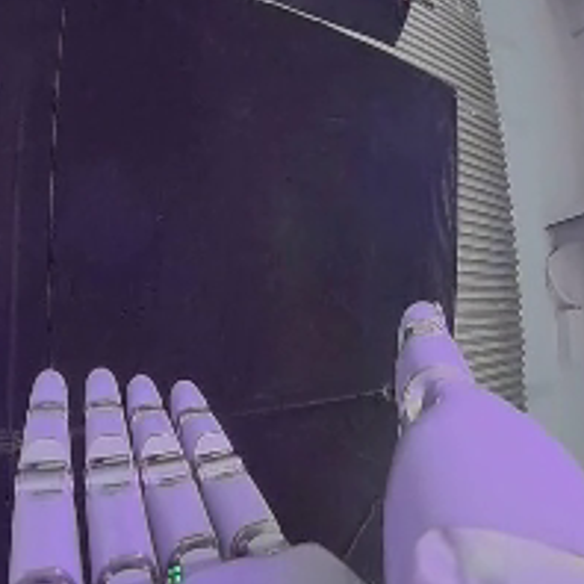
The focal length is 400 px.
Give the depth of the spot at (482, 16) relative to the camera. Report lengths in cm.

156 centimetres

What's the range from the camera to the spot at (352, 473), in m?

0.95 metres

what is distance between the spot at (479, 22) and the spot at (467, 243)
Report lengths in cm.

89 centimetres

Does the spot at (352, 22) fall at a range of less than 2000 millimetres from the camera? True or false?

true

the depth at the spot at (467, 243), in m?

1.33 metres

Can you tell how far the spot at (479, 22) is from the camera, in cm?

153 centimetres

